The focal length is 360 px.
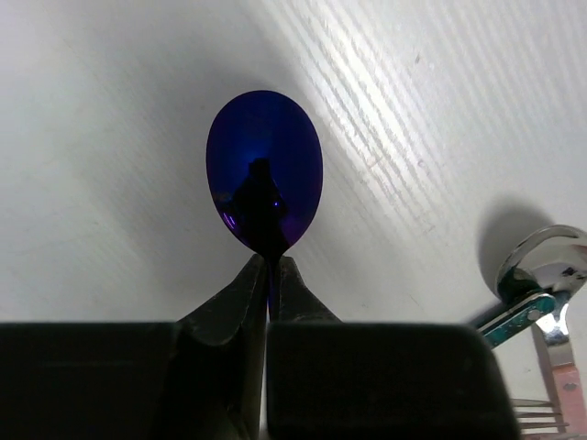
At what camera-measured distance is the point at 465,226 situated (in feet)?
0.55

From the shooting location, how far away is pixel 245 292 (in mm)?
100

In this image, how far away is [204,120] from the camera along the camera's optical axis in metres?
0.15

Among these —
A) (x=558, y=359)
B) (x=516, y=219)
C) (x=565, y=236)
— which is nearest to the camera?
(x=565, y=236)

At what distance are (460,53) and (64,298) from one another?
0.21 meters

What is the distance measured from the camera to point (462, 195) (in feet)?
0.53

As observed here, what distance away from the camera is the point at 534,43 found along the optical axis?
0.14 meters

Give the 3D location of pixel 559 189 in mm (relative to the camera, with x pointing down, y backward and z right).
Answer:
(-15, -160, 123)

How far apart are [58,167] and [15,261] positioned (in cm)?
5.5

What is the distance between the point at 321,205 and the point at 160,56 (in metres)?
0.09

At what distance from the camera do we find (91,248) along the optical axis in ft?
0.55

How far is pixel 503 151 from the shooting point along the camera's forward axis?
0.15m

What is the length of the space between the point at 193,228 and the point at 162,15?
0.09 metres

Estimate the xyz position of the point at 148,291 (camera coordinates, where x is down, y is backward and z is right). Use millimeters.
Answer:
(34, -177, -68)

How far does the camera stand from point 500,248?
17.1cm

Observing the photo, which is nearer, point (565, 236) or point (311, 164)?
point (311, 164)

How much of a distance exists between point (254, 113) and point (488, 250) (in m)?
0.13

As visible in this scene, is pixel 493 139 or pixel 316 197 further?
pixel 493 139

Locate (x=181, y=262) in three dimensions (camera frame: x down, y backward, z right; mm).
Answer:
(19, -172, -50)

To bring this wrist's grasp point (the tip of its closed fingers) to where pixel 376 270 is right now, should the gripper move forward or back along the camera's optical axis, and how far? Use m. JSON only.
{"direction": "forward", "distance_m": 0.025}

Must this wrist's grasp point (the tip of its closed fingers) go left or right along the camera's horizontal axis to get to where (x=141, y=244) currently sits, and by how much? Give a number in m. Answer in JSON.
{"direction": "left", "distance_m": 0.062}

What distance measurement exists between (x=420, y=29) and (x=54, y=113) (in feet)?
0.49

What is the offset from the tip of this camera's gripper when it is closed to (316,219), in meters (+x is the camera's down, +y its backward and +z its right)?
(-0.019, -0.015, 0.019)

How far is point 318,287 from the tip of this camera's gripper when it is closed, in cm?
3.8

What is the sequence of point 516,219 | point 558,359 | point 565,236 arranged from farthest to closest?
point 558,359 → point 516,219 → point 565,236

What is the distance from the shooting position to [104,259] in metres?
0.17

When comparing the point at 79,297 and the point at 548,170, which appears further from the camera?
the point at 79,297
